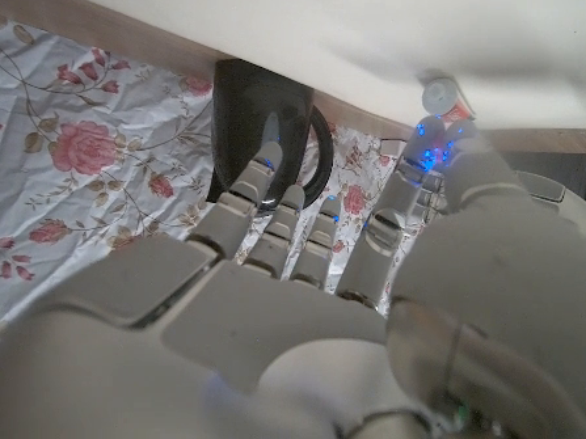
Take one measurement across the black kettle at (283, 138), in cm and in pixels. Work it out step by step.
Real size ≈ 20.7 cm
Edge pixels: (212, 134), (332, 141)
Apparent size = √((332 - 212)² + (141 - 134)²) = 120 px
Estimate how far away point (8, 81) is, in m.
0.414
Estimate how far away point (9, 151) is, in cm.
42.5
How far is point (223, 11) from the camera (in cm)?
25.3
